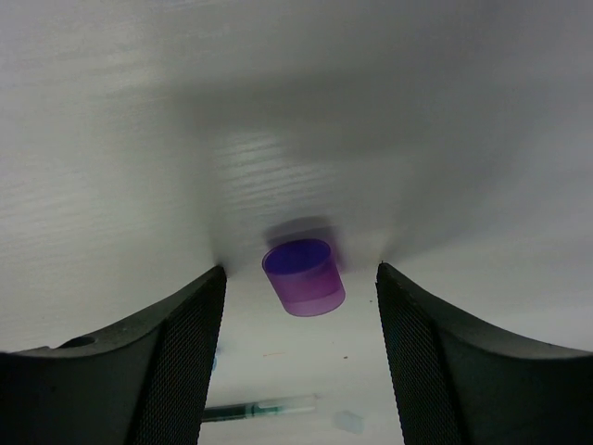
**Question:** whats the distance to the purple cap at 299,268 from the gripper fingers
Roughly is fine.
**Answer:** 0.02 metres

